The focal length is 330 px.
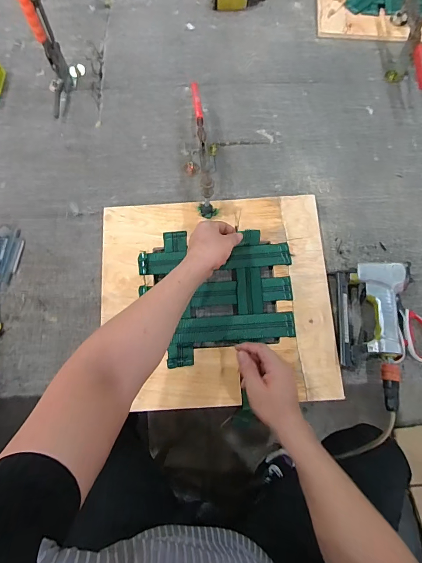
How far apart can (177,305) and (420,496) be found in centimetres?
98.6

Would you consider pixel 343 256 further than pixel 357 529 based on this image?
Yes

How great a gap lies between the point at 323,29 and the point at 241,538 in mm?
1109

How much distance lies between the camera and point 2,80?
0.818 m

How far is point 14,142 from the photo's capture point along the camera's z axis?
0.772 meters

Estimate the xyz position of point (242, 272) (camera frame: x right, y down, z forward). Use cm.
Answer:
(6.1, -1.6, 63.0)

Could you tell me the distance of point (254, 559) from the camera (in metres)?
0.420

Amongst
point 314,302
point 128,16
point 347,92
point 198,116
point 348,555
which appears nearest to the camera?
point 348,555

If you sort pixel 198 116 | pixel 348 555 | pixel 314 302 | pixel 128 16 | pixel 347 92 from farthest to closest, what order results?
pixel 128 16
pixel 347 92
pixel 198 116
pixel 314 302
pixel 348 555

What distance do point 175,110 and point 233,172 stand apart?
8.95 inches

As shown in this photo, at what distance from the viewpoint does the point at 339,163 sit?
0.728 meters

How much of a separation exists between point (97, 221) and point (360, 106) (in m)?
0.666

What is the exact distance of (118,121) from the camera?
0.782m

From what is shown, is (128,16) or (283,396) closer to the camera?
(283,396)

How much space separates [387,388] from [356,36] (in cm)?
85.9

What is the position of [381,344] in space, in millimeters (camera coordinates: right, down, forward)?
(292, 108, 562)

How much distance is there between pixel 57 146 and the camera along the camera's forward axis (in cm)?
76.0

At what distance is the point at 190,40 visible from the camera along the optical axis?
2.846 ft

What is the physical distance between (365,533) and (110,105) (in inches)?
37.07

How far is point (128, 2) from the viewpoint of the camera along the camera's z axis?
3.026 feet

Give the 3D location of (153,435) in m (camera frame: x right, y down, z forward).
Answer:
(-0.178, 0.477, 1.016)

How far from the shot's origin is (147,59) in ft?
2.779

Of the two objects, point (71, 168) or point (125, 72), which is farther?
point (125, 72)
